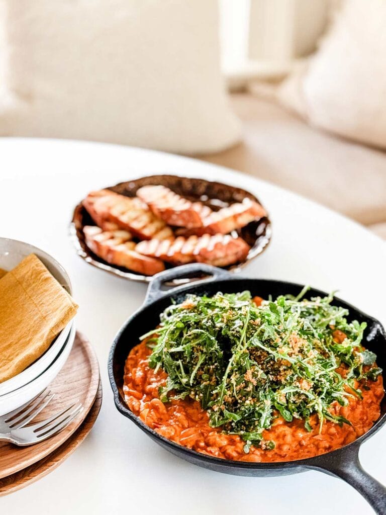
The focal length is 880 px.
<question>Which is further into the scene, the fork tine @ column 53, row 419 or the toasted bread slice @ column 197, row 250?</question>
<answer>toasted bread slice</answer>
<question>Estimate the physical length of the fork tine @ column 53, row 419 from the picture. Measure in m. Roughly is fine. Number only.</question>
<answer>0.05</answer>
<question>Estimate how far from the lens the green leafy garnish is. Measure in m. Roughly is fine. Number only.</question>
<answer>0.77</answer>
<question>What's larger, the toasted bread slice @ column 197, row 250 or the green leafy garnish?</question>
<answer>green leafy garnish</answer>
